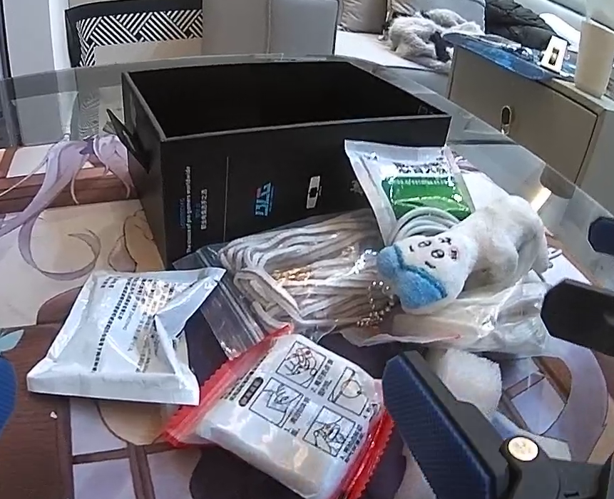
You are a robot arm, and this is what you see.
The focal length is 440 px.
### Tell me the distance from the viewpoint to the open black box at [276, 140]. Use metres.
0.201

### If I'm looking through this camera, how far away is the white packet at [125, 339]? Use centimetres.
16.4

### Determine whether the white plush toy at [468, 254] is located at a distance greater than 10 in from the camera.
No

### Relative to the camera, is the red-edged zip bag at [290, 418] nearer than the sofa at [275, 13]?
Yes

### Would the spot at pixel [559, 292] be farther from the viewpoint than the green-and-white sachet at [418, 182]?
No

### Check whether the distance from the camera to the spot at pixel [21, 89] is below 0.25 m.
No

